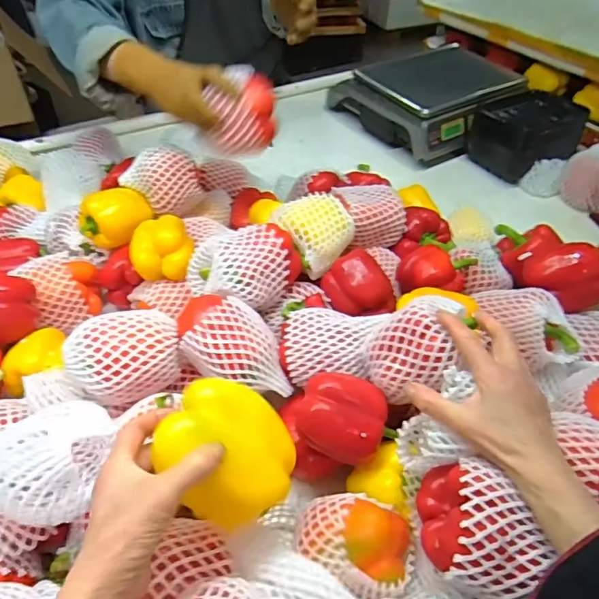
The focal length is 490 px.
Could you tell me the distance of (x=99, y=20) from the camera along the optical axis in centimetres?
70.9

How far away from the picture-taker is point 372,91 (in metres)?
1.004

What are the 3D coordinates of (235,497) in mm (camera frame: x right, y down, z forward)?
(-46, 142, 355)

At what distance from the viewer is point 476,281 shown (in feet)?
2.154

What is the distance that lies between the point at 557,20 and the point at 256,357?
3.809ft

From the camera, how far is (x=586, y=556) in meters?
0.319

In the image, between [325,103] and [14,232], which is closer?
[14,232]

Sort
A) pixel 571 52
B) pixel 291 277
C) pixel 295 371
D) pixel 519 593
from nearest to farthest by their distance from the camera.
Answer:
pixel 519 593 → pixel 295 371 → pixel 291 277 → pixel 571 52

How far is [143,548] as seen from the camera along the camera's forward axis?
30.0 centimetres

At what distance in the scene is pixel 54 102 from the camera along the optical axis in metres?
2.189

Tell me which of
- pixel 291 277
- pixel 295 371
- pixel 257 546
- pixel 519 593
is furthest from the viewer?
pixel 291 277

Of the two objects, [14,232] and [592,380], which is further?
[14,232]

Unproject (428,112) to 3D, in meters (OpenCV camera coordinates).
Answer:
(0.240, -0.347, 0.916)

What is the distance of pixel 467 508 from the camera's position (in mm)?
360

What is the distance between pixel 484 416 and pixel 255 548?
0.227 meters

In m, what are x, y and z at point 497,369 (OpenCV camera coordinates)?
(0.164, 0.058, 0.407)

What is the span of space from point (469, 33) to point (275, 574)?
124.0 centimetres

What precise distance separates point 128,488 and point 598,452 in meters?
0.361

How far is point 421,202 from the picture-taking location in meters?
0.782

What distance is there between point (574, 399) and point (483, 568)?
20.2cm

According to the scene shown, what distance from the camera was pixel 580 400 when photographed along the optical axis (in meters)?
0.462

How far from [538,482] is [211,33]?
88.9cm

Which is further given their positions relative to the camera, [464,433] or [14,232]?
[14,232]
